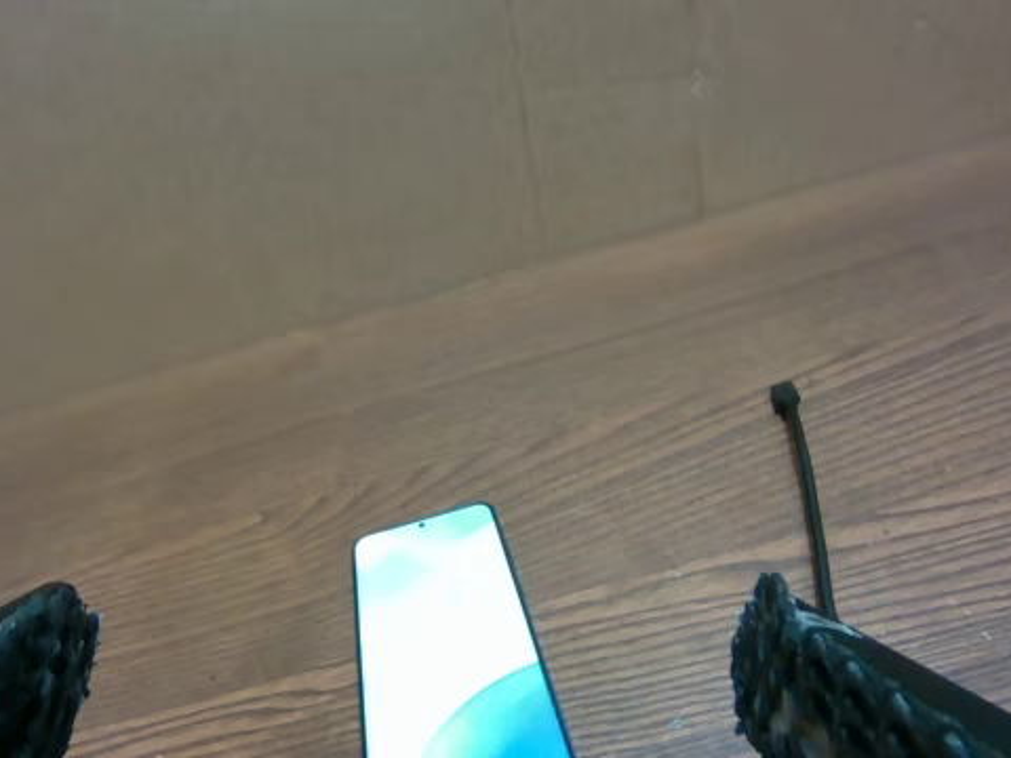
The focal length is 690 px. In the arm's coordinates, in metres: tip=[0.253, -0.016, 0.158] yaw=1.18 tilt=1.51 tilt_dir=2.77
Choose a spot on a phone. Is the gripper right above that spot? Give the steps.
Phone: at (456, 685)
Where the gripper would land: below the picture
Error right in the picture ~ -0.023 m
Error up in the picture ~ 0.106 m
Picture right, in the arm's axes = (cos(yaw), sin(yaw)) = (cos(1.18), sin(1.18)) = (0.381, 0.925)
Picture up, in the arm's axes = (-sin(yaw), cos(yaw)) = (-0.925, 0.381)
Move = error right * picture right + error up * picture up = -0.023 * (0.381, 0.925) + 0.106 * (-0.925, 0.381) = (-0.107, 0.019) m
Target = tip + move = (0.253, -0.016) + (-0.107, 0.019) = (0.146, 0.003) m
Length of the move = sqrt((-0.107)**2 + 0.019**2) = 0.109 m
Lined up (within 0.02 m)? 0.109 >= 0.02, so no
